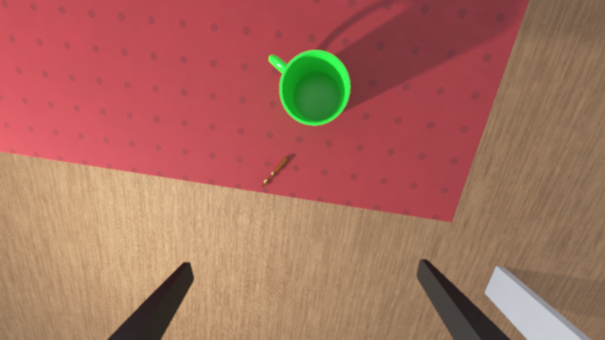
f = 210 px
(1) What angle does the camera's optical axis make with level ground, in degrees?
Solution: 75°
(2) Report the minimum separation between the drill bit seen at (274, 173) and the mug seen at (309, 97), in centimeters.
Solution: 7.4 cm
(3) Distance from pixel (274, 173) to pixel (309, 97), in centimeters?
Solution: 15.0 cm
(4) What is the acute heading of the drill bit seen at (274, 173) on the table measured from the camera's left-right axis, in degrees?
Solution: 49°
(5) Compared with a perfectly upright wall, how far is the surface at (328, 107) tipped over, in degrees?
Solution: 89°
